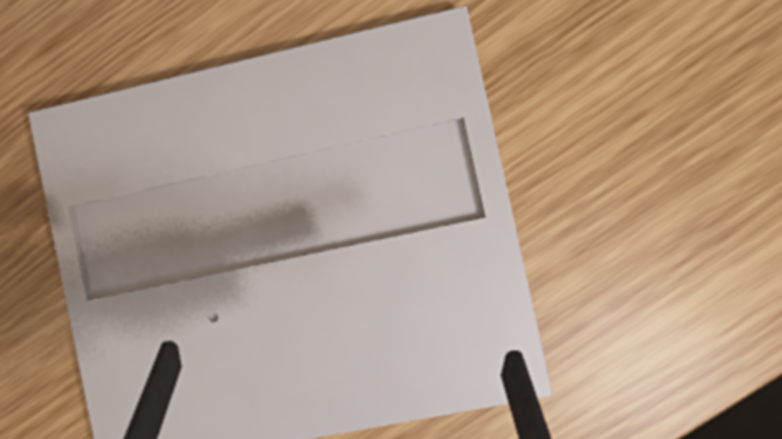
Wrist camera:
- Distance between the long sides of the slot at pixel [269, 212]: 4.3 cm
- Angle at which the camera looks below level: 88 degrees
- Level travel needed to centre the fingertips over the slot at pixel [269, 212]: 5.3 cm
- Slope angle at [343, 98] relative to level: 0 degrees
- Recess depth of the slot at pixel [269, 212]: 0.5 cm
